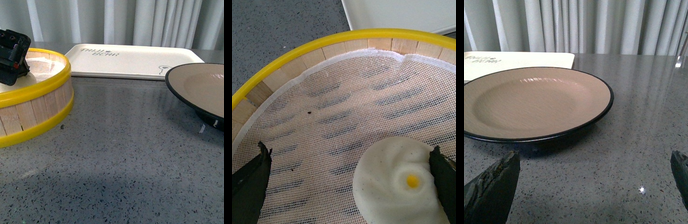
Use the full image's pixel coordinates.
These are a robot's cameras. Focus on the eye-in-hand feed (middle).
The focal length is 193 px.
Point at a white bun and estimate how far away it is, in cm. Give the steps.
Location: (396, 192)
Edges: (354, 198), (433, 180)
Size in pixels = sqrt((433 - 354)**2 + (198 - 180)**2) = 81 px
Physical size ~ 4.1 cm
Distance from the camera = focal length * physical size / size in pixels = 193 * 4.1 / 81 = 9.8 cm
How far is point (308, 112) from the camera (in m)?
0.160
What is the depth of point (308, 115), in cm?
15.9
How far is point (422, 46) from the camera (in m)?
0.129
